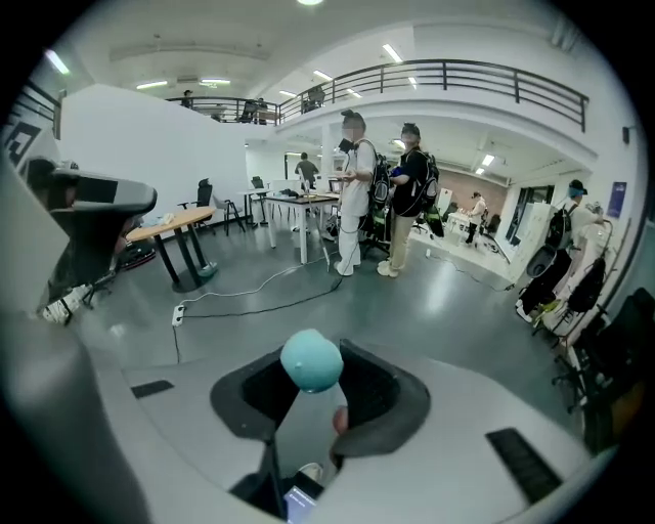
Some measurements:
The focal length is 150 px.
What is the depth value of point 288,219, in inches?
141.7 in
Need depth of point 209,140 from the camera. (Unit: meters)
2.272 m
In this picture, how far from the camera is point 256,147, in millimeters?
4337 mm
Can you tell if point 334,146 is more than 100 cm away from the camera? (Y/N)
Y
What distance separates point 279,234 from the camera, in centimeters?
267.2 cm
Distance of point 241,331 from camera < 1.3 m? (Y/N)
Y
